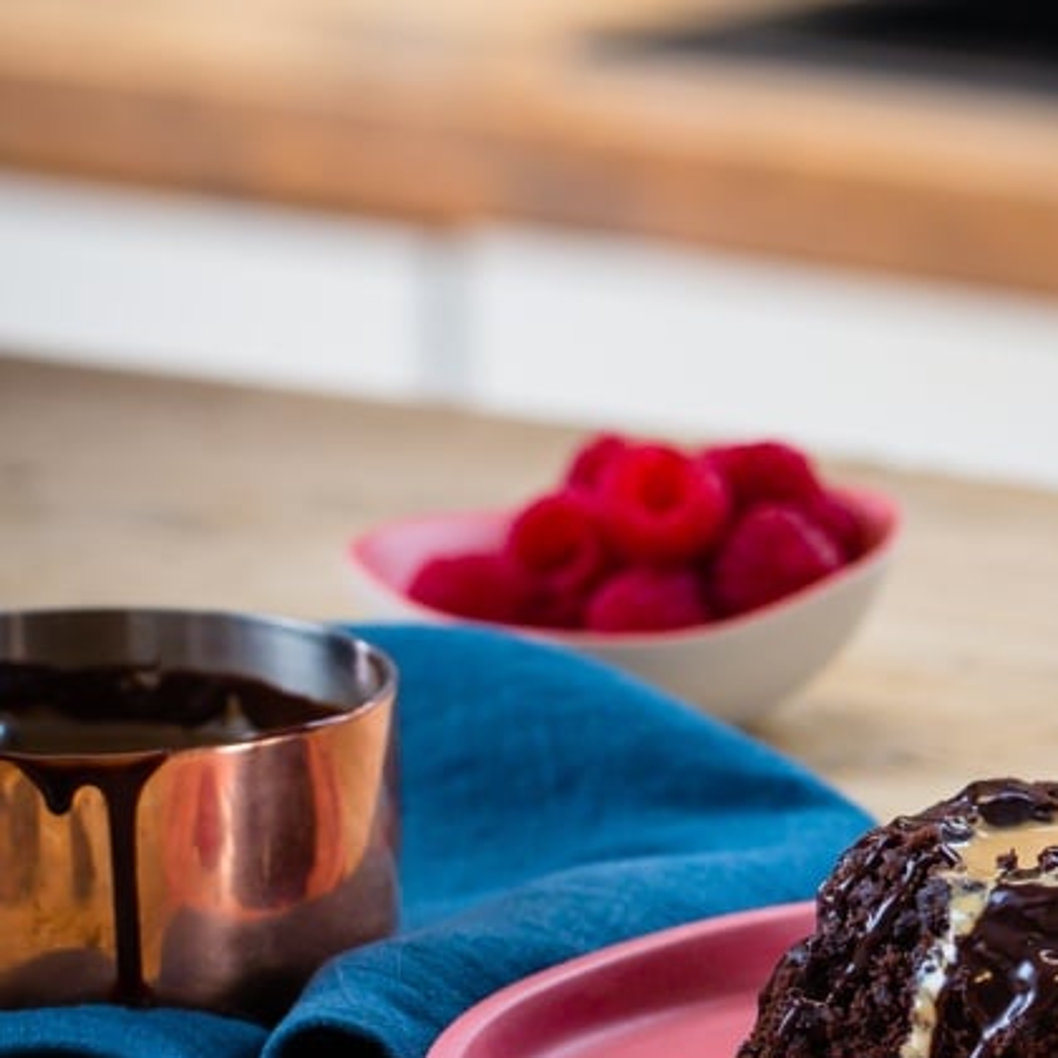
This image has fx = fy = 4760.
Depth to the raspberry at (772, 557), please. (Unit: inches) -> 36.6
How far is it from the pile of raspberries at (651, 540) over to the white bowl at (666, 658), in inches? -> 0.9
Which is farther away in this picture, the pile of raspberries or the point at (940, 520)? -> point at (940, 520)
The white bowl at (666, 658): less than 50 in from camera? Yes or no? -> Yes.
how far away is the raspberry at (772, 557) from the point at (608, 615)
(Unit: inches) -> 1.3
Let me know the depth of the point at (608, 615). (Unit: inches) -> 36.6
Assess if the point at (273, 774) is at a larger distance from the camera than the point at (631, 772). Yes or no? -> No.
